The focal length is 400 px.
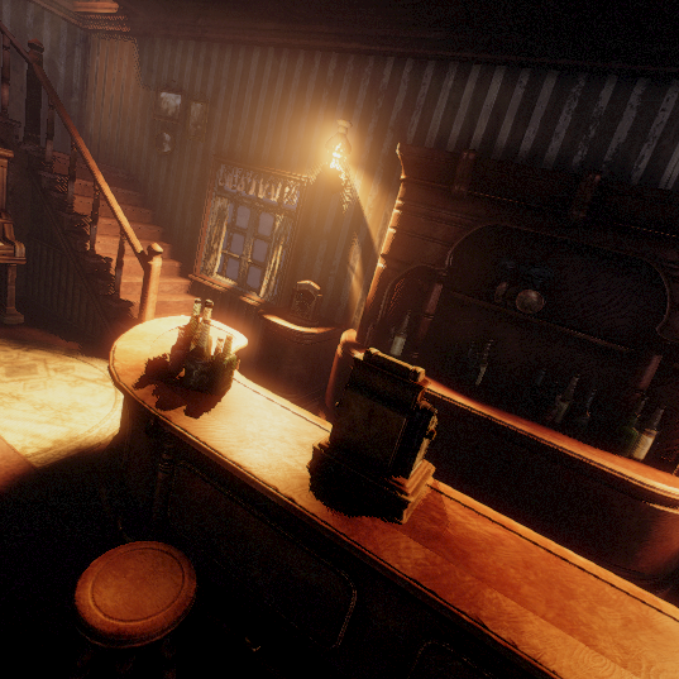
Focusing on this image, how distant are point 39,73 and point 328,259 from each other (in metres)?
4.02

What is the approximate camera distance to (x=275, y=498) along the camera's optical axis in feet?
5.36

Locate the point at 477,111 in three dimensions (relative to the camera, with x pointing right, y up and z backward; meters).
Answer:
(1.28, 2.11, -3.82)

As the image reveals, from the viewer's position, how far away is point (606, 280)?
345 cm

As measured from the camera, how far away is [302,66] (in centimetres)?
461

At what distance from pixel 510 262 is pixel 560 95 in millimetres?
1463

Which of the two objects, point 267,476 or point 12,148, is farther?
point 12,148

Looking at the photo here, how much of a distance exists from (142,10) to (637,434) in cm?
733

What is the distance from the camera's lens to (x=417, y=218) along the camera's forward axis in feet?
12.4

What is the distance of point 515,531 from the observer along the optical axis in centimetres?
184

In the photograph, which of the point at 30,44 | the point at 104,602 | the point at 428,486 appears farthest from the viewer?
the point at 30,44

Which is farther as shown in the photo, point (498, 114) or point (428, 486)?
point (498, 114)

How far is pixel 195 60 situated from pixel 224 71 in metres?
0.56

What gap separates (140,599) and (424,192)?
3.57 meters

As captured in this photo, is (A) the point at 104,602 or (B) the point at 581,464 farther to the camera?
(B) the point at 581,464

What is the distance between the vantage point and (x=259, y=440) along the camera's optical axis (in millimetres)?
1986

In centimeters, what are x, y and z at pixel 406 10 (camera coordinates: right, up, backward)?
(59, 289, -363)

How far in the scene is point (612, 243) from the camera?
312 cm

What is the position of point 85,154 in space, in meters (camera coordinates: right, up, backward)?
(-2.86, 2.07, -4.55)

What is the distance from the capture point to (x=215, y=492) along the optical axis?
1.93m

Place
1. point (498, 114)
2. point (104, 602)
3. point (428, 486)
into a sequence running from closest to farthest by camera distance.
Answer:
point (104, 602), point (428, 486), point (498, 114)

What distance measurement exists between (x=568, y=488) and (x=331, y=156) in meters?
3.74

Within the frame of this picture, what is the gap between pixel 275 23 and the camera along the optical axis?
4609 millimetres
